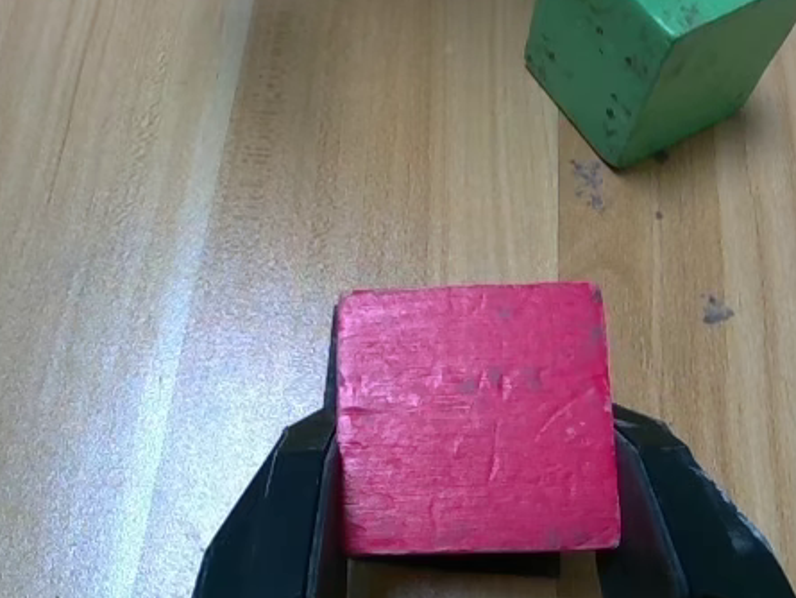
How wide is the red block at (476, 412) where the fingers would close on it? In millimeters, please.
~42 millimeters
